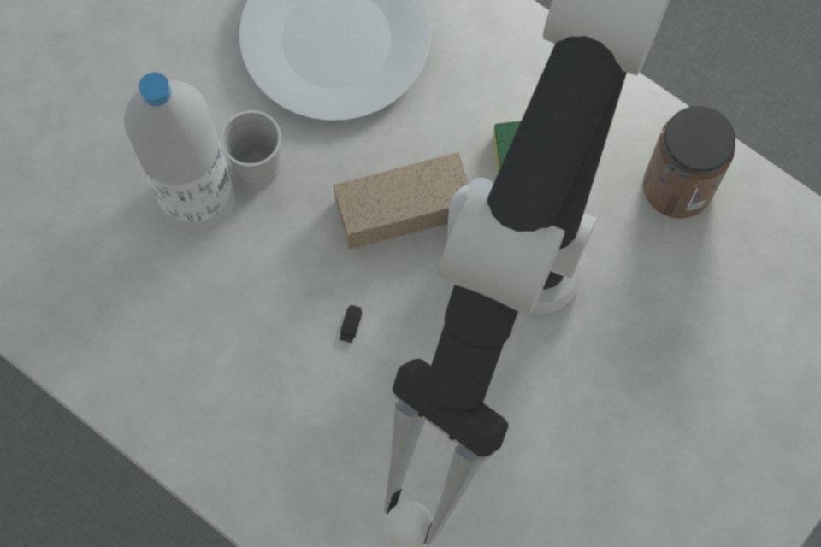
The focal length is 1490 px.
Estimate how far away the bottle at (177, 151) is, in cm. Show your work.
Real size ~ 8.4 cm
Opposite edges: (141, 164), (217, 139)
Size in pixels = sqrt((217 - 141)**2 + (164 - 139)**2) = 80 px
Distance = focal length * real size / size in pixels = 1490 * 8.4 / 80 = 156.4 cm
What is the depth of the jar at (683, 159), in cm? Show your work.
Real size ~ 8.1 cm
Opposite edges: (655, 145), (722, 178)
Size in pixels = sqrt((722 - 655)**2 + (178 - 145)**2) = 75 px
Distance = focal length * real size / size in pixels = 1490 * 8.1 / 75 = 160.9 cm
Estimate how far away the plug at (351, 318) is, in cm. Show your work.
Real size ~ 4.2 cm
Opposite edges: (345, 341), (356, 306)
Size in pixels = sqrt((356 - 345)**2 + (341 - 306)**2) = 37 px
Distance = focal length * real size / size in pixels = 1490 * 4.2 / 37 = 169.1 cm
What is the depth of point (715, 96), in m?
2.568
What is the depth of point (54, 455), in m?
2.380
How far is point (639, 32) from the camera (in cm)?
107.9
